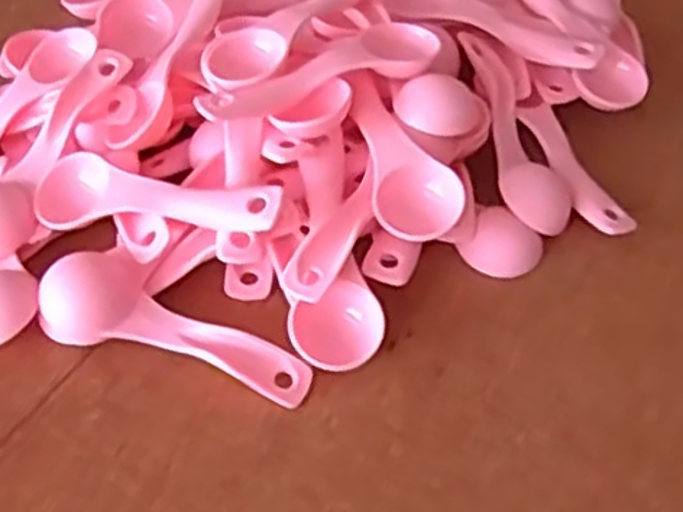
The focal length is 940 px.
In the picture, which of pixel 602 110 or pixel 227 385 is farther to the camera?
pixel 602 110

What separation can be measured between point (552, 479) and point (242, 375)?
121 millimetres

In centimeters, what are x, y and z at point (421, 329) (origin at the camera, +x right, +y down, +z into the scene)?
(3.2, 3.0, 38.1)

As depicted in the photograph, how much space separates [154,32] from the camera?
0.46 m

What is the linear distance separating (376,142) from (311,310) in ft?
0.26

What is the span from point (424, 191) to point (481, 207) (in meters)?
0.04

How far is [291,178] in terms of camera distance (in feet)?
1.31

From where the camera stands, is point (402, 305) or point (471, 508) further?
point (402, 305)

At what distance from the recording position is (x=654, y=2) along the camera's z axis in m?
0.54

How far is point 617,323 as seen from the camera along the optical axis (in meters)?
0.39

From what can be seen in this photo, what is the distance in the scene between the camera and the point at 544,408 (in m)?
0.36

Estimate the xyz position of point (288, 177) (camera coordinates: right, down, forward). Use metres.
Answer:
(-0.022, -0.034, 0.400)

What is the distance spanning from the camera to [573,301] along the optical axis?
1.282 feet

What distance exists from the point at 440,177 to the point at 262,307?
0.09m

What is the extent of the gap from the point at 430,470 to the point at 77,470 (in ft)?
0.42

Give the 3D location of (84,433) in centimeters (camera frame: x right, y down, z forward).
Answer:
(-9.6, 6.6, 35.0)

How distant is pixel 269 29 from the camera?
1.365ft

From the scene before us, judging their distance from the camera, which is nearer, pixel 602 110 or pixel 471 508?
pixel 471 508

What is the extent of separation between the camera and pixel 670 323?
1.268ft

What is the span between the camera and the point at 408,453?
34.5 centimetres

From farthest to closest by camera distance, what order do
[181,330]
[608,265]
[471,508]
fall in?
1. [608,265]
2. [181,330]
3. [471,508]

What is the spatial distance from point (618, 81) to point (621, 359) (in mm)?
144

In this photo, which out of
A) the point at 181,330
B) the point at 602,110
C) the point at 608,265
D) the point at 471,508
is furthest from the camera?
the point at 602,110
